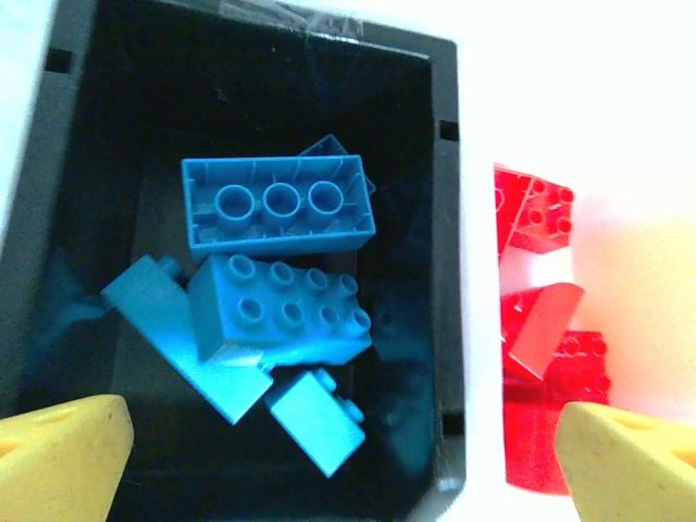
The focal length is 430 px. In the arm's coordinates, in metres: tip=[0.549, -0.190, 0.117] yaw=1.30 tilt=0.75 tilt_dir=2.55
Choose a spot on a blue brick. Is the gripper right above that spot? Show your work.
Blue brick: at (266, 314)
Spot straight below the gripper: (294, 403)
Gap right in the picture ≈ -0.013 m
Gap up in the picture ≈ 0.029 m
Picture right, in the arm's axes = (cos(yaw), sin(yaw)) = (cos(1.30), sin(1.30)) = (0.267, 0.964)
Picture up, in the arm's axes = (-sin(yaw), cos(yaw)) = (-0.964, 0.267)
Move = gap right × picture right + gap up × picture up = -0.013 × (0.267, 0.964) + 0.029 × (-0.964, 0.267) = (-0.031, -0.005) m
New position = tip + move = (0.549, -0.190) + (-0.031, -0.005) = (0.518, -0.195) m
Length of the move = √((-0.031)² + (-0.005)²) = 0.031 m
Lined up (within 0.02 m)? 0.031 ≥ 0.02, so no
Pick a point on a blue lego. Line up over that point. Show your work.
Blue lego: at (322, 421)
Spot straight below the gripper: (294, 403)
Gap right in the picture ≈ 0.010 m
Gap up in the picture ≈ -0.007 m
Picture right, in the arm's axes = (cos(yaw), sin(yaw)) = (cos(1.30), sin(1.30)) = (0.267, 0.964)
Picture up, in the arm's axes = (-sin(yaw), cos(yaw)) = (-0.964, 0.267)
Move = gap right × picture right + gap up × picture up = 0.010 × (0.267, 0.964) + (-0.007) × (-0.964, 0.267) = (0.009, 0.008) m
New position = tip + move = (0.549, -0.190) + (0.009, 0.008) = (0.558, -0.182) m
Length of the move = √(0.009² + 0.008²) = 0.012 m
Lined up already (within 0.02 m)? 0.012 < 0.02, so yes
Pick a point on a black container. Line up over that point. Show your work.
Black container: at (153, 84)
Spot straight below the gripper: (294, 403)
Gap right in the picture ≈ -0.058 m
Gap up in the picture ≈ 0.112 m
Picture right, in the arm's axes = (cos(yaw), sin(yaw)) = (cos(1.30), sin(1.30)) = (0.267, 0.964)
Picture up, in the arm's axes = (-sin(yaw), cos(yaw)) = (-0.964, 0.267)
Move = gap right × picture right + gap up × picture up = -0.058 × (0.267, 0.964) + 0.112 × (-0.964, 0.267) = (-0.123, -0.026) m
New position = tip + move = (0.549, -0.190) + (-0.123, -0.026) = (0.426, -0.216) m
Length of the move = √((-0.123)² + (-0.026)²) = 0.126 m
Lined up already (within 0.02 m)? 0.126 ≥ 0.02, so no
